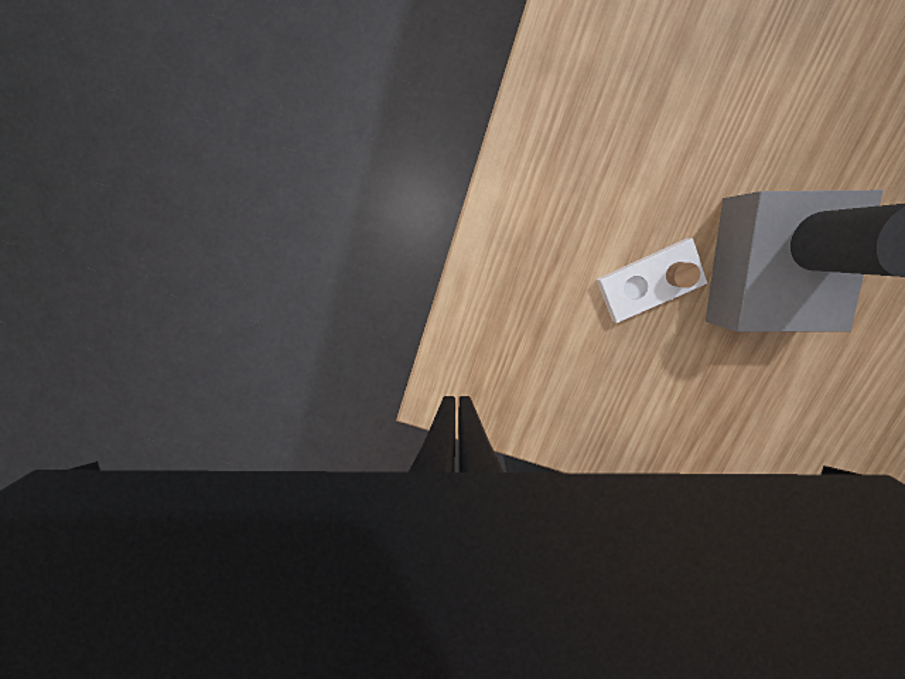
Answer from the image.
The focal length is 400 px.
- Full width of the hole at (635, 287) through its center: 1.6 cm
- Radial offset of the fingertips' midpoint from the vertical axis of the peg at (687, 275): 14.2 cm
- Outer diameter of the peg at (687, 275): 1.6 cm
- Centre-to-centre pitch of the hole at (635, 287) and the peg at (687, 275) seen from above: 2.7 cm
